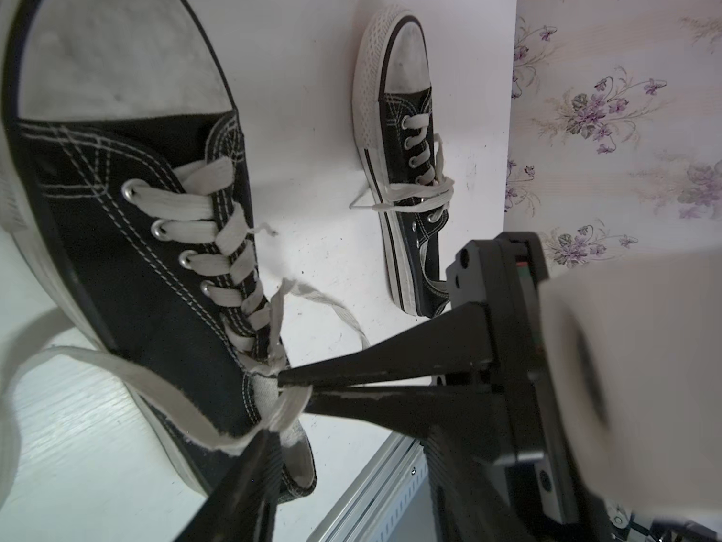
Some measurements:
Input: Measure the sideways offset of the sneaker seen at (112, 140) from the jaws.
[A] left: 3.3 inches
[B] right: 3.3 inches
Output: A
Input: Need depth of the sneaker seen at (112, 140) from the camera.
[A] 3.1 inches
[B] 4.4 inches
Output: B
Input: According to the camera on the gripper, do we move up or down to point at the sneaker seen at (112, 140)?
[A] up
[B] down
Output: A
